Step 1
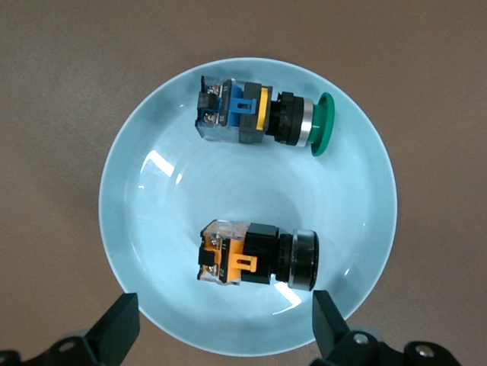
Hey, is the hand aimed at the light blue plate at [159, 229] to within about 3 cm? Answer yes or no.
no

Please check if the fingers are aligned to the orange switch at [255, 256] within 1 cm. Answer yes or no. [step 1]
no

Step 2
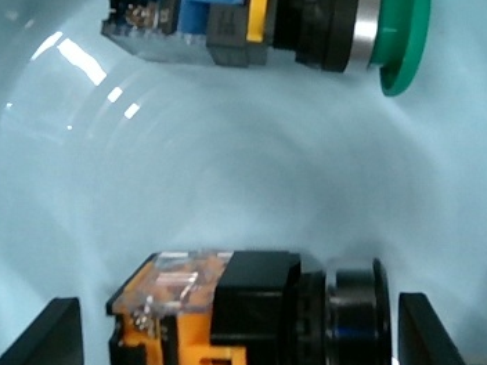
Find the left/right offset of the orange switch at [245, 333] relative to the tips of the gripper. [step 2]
right 0.3 cm

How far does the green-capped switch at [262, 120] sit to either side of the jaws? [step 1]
right 2.0 cm

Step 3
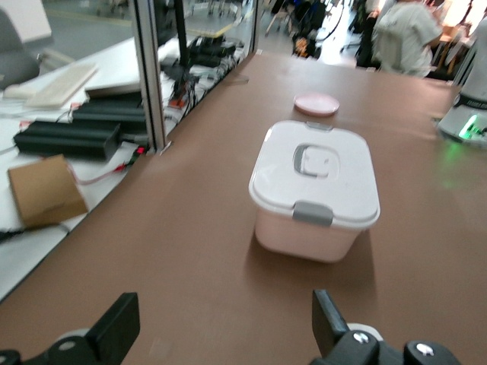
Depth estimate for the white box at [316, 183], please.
54.5 cm

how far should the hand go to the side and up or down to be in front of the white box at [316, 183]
right 13.9 cm; up 3.4 cm

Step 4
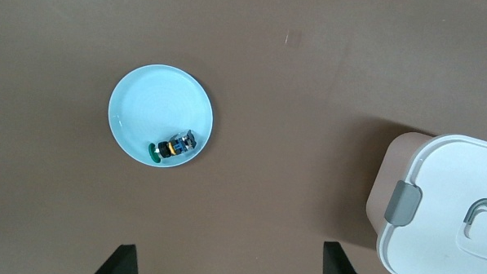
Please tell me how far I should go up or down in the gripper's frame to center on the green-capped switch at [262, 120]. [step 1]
up 9.8 cm

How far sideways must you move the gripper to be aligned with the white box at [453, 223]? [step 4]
right 30.1 cm

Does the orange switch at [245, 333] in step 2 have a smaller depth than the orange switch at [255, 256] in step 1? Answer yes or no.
yes

